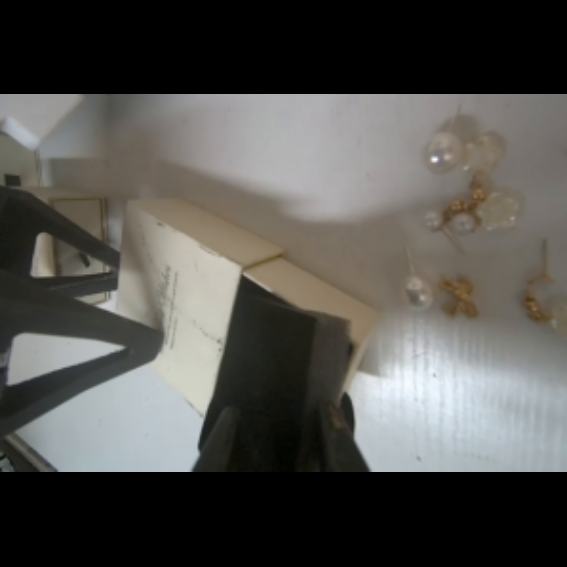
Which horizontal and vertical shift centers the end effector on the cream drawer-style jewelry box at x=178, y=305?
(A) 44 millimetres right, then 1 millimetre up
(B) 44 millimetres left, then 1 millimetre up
B
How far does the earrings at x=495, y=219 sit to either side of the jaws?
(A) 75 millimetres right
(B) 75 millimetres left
A
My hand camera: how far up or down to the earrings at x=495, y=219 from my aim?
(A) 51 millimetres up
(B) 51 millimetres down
A
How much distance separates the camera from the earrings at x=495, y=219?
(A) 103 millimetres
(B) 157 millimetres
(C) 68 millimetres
A
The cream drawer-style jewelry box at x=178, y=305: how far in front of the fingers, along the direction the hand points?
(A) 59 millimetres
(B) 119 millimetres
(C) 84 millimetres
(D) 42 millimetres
A
